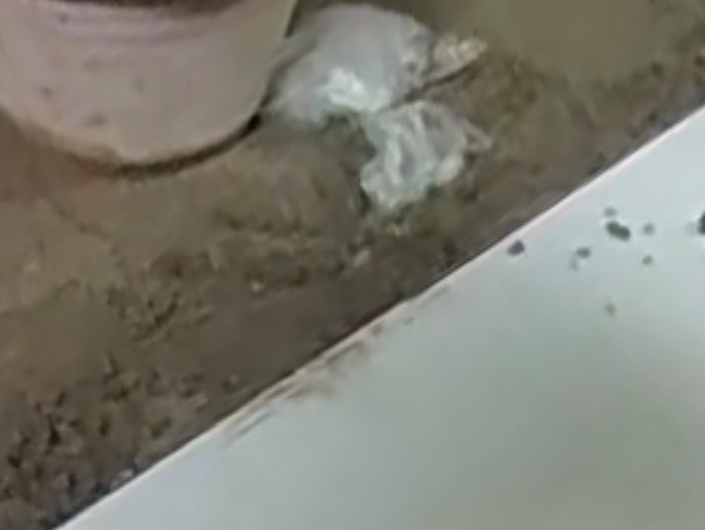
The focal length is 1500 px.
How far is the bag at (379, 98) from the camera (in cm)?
86.2
